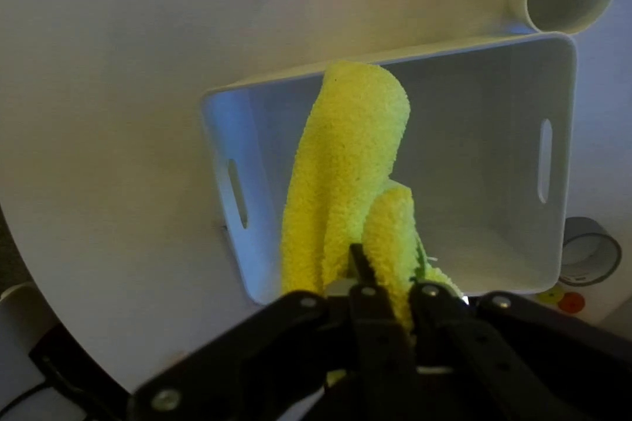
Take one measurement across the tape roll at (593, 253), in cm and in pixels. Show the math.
Actual span ≈ 9.9 cm
Edge pixels: (588, 285), (595, 221)
Span in the image = √((595 − 588)² + (285 − 221)²) = 64 px
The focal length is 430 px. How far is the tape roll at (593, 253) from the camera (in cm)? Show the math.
Distance from the camera = focal length × actual span ÷ span in the image = 430 × 9.9 ÷ 64 = 66.5 cm
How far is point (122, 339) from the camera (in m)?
0.913
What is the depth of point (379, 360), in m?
0.090
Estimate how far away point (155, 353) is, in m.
0.916
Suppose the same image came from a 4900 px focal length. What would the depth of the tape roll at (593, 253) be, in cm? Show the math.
Distance from the camera = focal length × actual span ÷ span in the image = 4900 × 9.9 ÷ 64 = 758.0 cm
